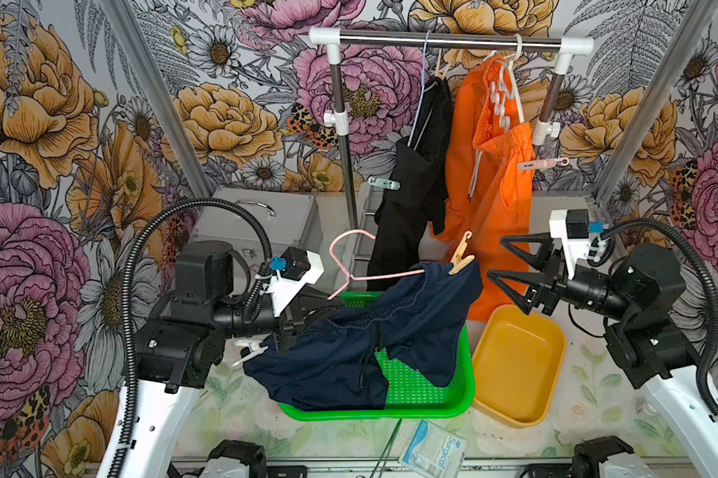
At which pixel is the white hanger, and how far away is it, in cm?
(511, 60), 71.4 cm
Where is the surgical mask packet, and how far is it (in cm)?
(435, 453), 78.9 cm
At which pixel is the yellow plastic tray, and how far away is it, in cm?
(519, 353), 93.0 cm
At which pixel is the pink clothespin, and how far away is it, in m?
(524, 165), 0.674 m
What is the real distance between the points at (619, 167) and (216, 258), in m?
1.114
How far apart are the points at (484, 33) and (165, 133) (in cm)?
81.1
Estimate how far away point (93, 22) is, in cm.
79.8
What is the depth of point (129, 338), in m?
0.421
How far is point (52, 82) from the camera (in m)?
0.701
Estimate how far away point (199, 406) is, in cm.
84.4
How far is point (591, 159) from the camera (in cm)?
118.9
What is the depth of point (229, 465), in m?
0.634
